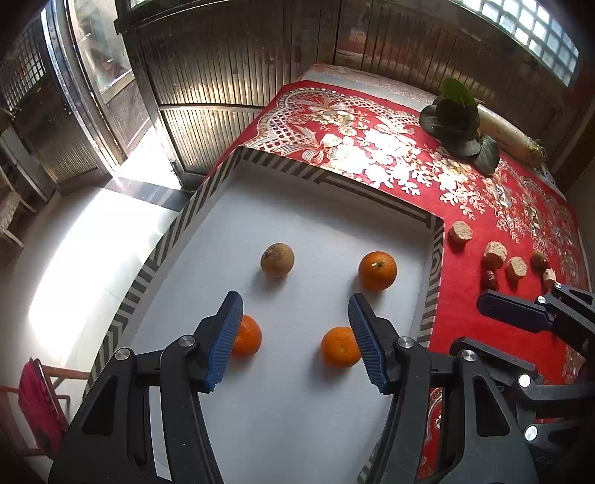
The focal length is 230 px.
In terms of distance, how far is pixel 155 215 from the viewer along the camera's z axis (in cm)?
117.9

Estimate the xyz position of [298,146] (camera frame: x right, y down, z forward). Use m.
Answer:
(0.004, -0.124, 0.274)

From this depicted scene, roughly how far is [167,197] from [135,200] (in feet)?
0.892

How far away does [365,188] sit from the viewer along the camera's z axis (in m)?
0.203

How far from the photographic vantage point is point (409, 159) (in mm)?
274

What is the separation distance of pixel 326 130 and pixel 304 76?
22.7 centimetres

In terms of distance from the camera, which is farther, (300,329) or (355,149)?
(355,149)

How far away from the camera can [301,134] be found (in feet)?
0.935

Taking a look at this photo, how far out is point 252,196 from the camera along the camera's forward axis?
0.233 meters

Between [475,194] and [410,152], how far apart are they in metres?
0.118

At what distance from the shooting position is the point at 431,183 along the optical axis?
254mm

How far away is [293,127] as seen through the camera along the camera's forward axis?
0.292 m

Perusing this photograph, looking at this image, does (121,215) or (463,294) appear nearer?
(463,294)

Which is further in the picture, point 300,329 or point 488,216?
point 488,216

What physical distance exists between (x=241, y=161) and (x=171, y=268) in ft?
0.443

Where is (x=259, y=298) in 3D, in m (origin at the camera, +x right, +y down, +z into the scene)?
(-0.029, 0.046, 0.184)

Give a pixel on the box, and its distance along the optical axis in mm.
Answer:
(208, 209), 218 mm

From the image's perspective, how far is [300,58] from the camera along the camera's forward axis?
490 mm
